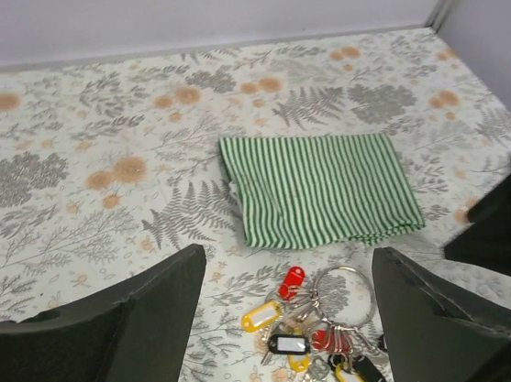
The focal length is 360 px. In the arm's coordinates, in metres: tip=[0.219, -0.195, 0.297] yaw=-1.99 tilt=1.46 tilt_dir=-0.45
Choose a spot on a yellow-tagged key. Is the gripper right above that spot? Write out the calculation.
Yellow-tagged key: at (263, 315)
Where the gripper would land: (237, 369)
Error right in the picture: about 0.025 m
Error up in the picture: about 0.059 m
Picture right, in the arm's axes = (cos(yaw), sin(yaw)) = (cos(-1.99), sin(-1.99)) = (-0.407, -0.913)
Picture up, in the arm's axes = (-sin(yaw), cos(yaw)) = (0.913, -0.407)
Move = error right * picture right + error up * picture up = 0.025 * (-0.407, -0.913) + 0.059 * (0.913, -0.407) = (0.044, -0.047) m
Target = tip + move = (0.219, -0.195) + (0.044, -0.047) = (0.263, -0.242) m
Length of the move = sqrt(0.044^2 + (-0.047)^2) = 0.064 m
Lined up (within 0.02 m)? 0.064 >= 0.02, so no
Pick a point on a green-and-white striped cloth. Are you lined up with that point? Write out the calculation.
Green-and-white striped cloth: at (316, 191)
Where the gripper would land: (237, 369)
Error right in the picture: about 0.094 m
Error up in the picture: about 0.241 m
Picture right, in the arm's axes = (cos(yaw), sin(yaw)) = (cos(-1.99), sin(-1.99)) = (-0.407, -0.913)
Picture up, in the arm's axes = (-sin(yaw), cos(yaw)) = (0.913, -0.407)
Move = error right * picture right + error up * picture up = 0.094 * (-0.407, -0.913) + 0.241 * (0.913, -0.407) = (0.182, -0.184) m
Target = tip + move = (0.219, -0.195) + (0.182, -0.184) = (0.401, -0.379) m
Length of the move = sqrt(0.182^2 + (-0.184)^2) = 0.259 m
Lined up (within 0.02 m)? 0.259 >= 0.02, so no
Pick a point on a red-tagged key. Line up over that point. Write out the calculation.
Red-tagged key: at (294, 278)
Where the gripper would land: (237, 369)
Error right in the picture: about 0.062 m
Error up in the picture: about 0.109 m
Picture right, in the arm's axes = (cos(yaw), sin(yaw)) = (cos(-1.99), sin(-1.99)) = (-0.407, -0.913)
Picture up, in the arm's axes = (-sin(yaw), cos(yaw)) = (0.913, -0.407)
Move = error right * picture right + error up * picture up = 0.062 * (-0.407, -0.913) + 0.109 * (0.913, -0.407) = (0.074, -0.101) m
Target = tip + move = (0.219, -0.195) + (0.074, -0.101) = (0.293, -0.296) m
Length of the move = sqrt(0.074^2 + (-0.101)^2) = 0.125 m
Already lined up (within 0.02 m)? 0.125 >= 0.02, so no
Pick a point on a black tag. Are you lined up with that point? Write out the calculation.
Black tag: at (365, 369)
Where the gripper would land: (237, 369)
Error right in the picture: about 0.144 m
Error up in the picture: about 0.002 m
Picture right, in the arm's axes = (cos(yaw), sin(yaw)) = (cos(-1.99), sin(-1.99)) = (-0.407, -0.913)
Picture up, in the arm's axes = (-sin(yaw), cos(yaw)) = (0.913, -0.407)
Move = error right * picture right + error up * picture up = 0.144 * (-0.407, -0.913) + 0.002 * (0.913, -0.407) = (-0.057, -0.132) m
Target = tip + move = (0.219, -0.195) + (-0.057, -0.132) = (0.162, -0.327) m
Length of the move = sqrt((-0.057)^2 + (-0.132)^2) = 0.144 m
Lined up (within 0.02 m)? 0.144 >= 0.02, so no
